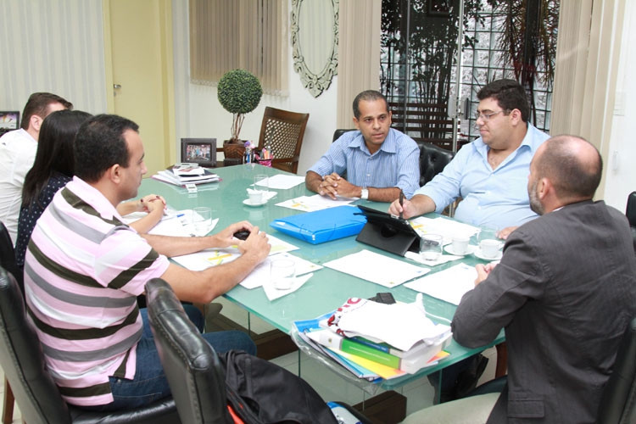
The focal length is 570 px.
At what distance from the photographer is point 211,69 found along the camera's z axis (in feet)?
20.7

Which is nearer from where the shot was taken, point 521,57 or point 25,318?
point 25,318

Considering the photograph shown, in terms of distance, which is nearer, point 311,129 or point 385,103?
point 385,103

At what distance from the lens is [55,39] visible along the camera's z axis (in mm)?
5973

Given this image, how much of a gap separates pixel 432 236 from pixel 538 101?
89.2 inches

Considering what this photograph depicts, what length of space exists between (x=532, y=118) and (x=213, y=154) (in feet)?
7.24

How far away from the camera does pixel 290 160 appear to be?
4.88 m

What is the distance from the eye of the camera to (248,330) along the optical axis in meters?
2.99

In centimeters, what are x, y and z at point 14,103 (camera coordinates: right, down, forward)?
(-308, -110, 583)

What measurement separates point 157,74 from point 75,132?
5007 mm

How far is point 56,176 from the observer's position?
2.14m

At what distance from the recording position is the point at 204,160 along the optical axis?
3996 millimetres

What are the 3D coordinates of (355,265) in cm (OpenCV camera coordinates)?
(13, 18, 199)

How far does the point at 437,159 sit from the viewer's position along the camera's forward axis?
3.23 meters

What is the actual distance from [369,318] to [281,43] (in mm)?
4241

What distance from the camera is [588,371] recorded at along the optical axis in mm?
1380

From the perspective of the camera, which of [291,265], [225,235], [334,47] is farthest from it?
[334,47]

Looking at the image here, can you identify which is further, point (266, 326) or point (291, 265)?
point (266, 326)

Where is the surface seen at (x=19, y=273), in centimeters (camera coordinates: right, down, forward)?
(-113, 23, 217)

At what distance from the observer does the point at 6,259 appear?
210cm

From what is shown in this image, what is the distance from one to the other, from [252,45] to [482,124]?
3366 millimetres

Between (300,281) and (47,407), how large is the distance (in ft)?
2.60

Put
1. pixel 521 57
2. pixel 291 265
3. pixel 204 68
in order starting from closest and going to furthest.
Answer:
pixel 291 265
pixel 521 57
pixel 204 68
